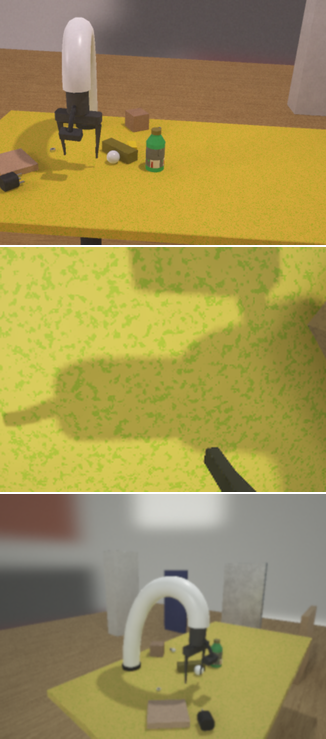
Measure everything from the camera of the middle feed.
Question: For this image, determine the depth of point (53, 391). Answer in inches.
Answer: Point (53, 391) sits about 5.0 inches away.

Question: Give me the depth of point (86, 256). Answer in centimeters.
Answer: Roughly 11.1 centimeters from the viewpoint.

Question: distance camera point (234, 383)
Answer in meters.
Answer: Roughly 0.146 meters.

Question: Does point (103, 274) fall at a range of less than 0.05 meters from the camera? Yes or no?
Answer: No

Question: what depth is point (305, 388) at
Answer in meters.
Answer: Its depth is about 0.160 meters.

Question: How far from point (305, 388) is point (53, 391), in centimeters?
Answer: Best guess: 13.7 centimeters.

